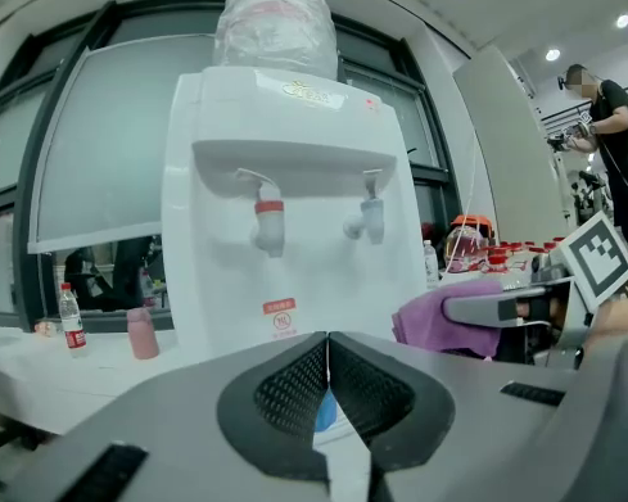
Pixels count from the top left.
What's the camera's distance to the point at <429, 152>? 47.6 in
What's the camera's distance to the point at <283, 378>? 2.6 in
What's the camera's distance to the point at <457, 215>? 45.9 in
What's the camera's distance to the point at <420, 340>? 7.2 in
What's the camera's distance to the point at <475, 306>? 5.8 in
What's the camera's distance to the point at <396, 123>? 9.3 in
